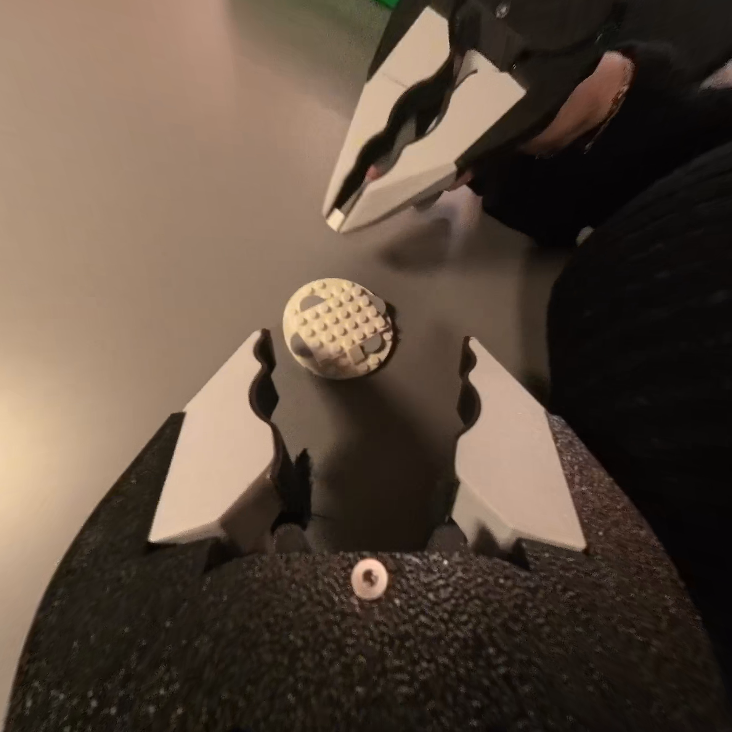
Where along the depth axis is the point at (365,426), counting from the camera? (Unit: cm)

Somewhere near 16 cm.

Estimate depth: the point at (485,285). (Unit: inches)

Looks like 9 in.

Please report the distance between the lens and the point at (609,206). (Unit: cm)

21 cm or so.

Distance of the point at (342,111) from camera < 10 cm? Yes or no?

No

